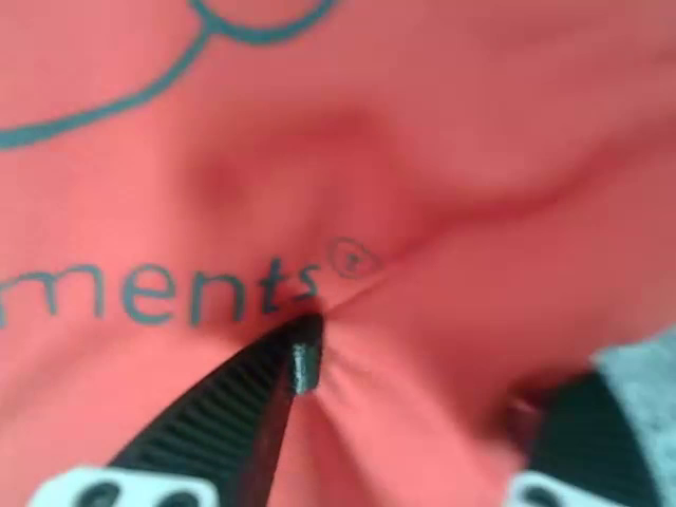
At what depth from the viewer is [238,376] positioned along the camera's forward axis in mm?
103

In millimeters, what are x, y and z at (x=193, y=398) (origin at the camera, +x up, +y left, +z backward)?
(-29, 31, -95)

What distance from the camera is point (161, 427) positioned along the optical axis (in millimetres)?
88

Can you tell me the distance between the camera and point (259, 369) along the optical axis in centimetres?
10.6

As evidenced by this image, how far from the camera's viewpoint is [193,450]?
0.279ft

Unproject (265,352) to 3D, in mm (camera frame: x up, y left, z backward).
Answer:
(-23, 19, -112)

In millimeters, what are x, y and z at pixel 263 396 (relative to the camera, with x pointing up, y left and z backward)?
(-30, 18, -99)

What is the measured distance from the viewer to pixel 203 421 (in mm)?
91

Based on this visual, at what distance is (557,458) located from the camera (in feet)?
0.269

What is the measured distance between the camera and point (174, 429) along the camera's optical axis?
0.289 feet

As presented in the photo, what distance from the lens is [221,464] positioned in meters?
0.083

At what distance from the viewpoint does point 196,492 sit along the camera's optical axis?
0.250 ft
